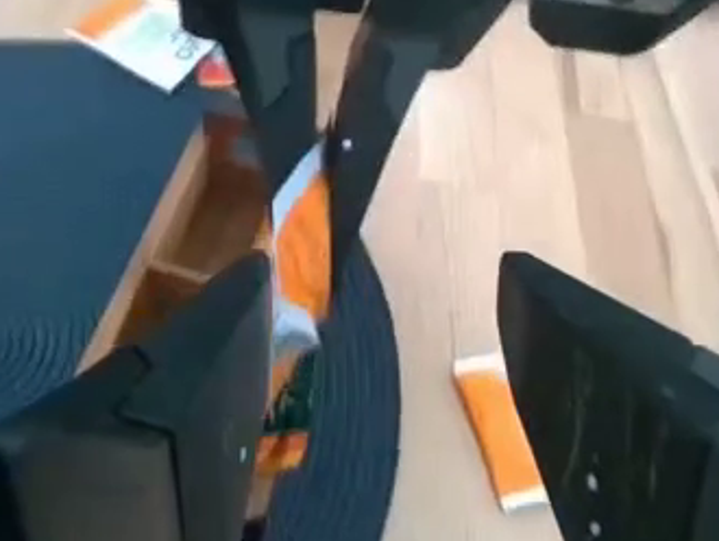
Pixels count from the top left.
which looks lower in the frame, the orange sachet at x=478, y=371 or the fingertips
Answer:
The orange sachet at x=478, y=371
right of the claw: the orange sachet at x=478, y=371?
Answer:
Yes
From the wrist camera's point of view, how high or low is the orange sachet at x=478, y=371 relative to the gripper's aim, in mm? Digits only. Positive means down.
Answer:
149
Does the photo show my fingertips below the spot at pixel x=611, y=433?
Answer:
No
